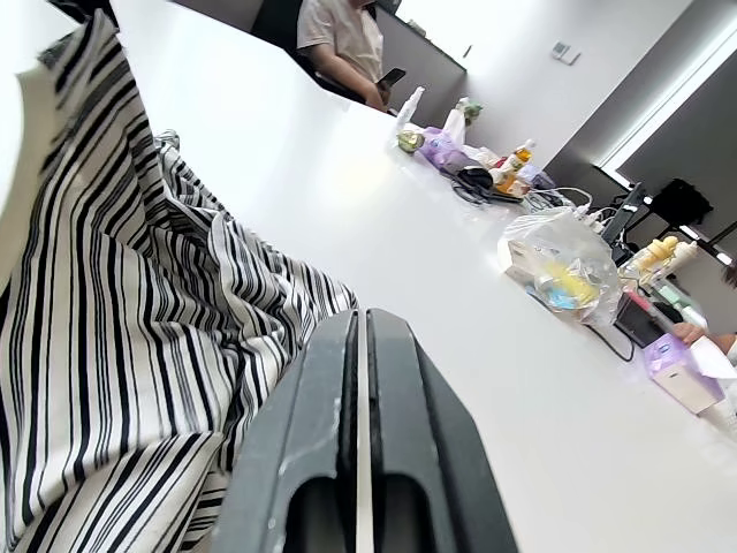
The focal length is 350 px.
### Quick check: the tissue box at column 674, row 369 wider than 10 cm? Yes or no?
No.

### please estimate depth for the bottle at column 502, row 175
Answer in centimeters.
Maybe 105.1 cm.

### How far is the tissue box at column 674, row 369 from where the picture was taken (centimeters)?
Looks like 63.8 cm.

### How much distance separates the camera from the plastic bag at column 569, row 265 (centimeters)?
The depth is 67.6 cm.

